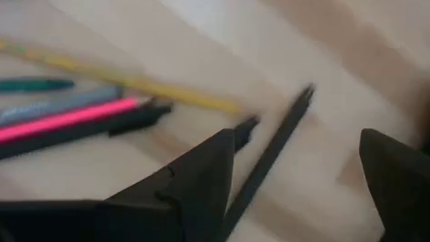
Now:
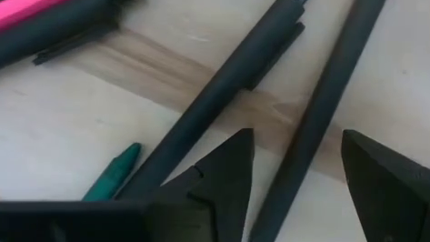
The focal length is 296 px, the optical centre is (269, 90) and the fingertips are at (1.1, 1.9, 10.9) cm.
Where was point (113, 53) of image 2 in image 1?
[150, 136]
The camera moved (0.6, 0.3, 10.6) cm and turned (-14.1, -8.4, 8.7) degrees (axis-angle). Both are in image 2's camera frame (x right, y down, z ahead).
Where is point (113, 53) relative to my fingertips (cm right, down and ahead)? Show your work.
In image 1: (150, 136)
Lens distortion: small
With the camera's turn undone = (150, 136) rotated by (14.1, 8.4, -8.7) degrees = (202, 76)
Disparity in x = 202 - 113 = 89 px
Pixels from centre = 202 - 269 = -67 px
Depth = (focal length × move right - pixels from centre × move ahead) / disparity = (296 × 0.6 - (-67) × 10.6) / 89 = (177.6 - (-710.2)) / 89 = 887.8 / 89 = 10.0 cm
Right of the camera = (x - centre x) × depth / focal length = (113 - 269) × 10.0 / 296 = -5.3 cm
Down from the camera = (y - centre y) × depth / focal length = (53 - 90) × 10.0 / 296 = -1.2 cm
Offset = (right, down, depth) - fingertips = (-5.3, -1.2, 10.0) - (1.1, 1.9, 10.9) = (-6.4, -3.1, -0.9) cm
Between the fingers? no
